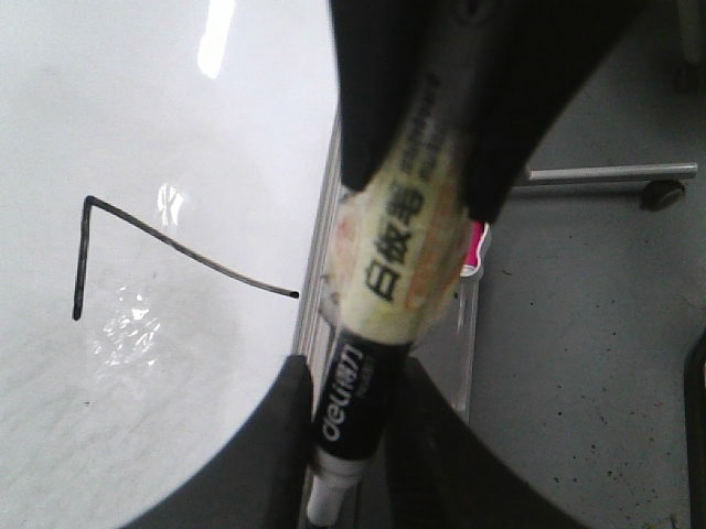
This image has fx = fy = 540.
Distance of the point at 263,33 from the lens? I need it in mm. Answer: Depth: 292 mm.
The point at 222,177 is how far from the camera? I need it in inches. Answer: Somewhere near 11 in.
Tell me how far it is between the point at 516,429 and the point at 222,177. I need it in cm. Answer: ~90 cm
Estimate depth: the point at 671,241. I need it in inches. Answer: Close to 40 in.
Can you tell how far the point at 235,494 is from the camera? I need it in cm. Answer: I'd estimate 7 cm.
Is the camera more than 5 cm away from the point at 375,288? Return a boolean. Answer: True
